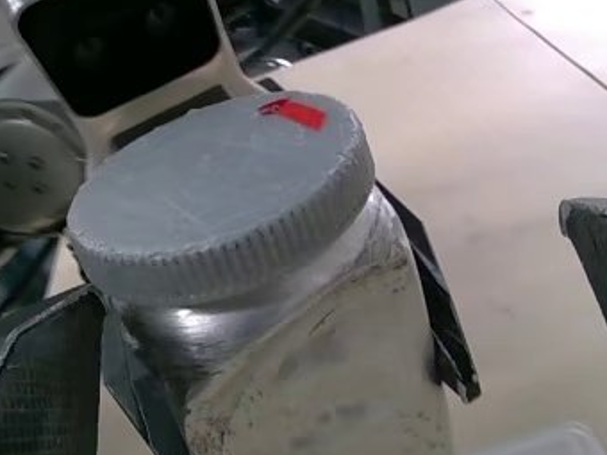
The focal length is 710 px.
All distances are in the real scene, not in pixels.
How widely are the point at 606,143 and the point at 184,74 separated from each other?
1.145ft

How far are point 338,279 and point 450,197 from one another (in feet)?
1.197

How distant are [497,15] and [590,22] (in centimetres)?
9.2

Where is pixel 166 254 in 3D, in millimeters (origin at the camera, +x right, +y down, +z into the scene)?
(-16, 3, 83)

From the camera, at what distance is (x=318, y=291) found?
0.091 m

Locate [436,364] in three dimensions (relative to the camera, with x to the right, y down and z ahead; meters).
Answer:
(0.022, 0.023, 0.118)

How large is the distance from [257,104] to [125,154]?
0.025 meters

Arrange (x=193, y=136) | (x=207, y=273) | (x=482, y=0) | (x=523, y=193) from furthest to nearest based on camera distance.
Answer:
1. (x=482, y=0)
2. (x=523, y=193)
3. (x=193, y=136)
4. (x=207, y=273)

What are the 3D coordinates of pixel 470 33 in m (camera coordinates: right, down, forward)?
(0.146, -0.171, 0.628)

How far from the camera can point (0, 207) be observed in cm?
26.4

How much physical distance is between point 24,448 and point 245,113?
6.6 cm

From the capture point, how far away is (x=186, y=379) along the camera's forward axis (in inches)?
3.72

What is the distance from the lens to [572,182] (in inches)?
16.63

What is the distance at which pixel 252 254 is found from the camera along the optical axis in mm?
83

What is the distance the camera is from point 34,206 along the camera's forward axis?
10.45 inches

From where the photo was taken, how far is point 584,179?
422 millimetres

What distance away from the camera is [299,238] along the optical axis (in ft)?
0.277

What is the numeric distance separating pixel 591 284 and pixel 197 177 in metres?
0.056

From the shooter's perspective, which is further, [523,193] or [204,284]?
[523,193]

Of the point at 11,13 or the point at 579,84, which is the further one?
the point at 579,84

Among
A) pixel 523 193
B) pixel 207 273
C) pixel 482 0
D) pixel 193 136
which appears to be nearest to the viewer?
pixel 207 273

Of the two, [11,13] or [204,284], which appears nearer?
[204,284]

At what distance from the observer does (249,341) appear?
0.296 ft
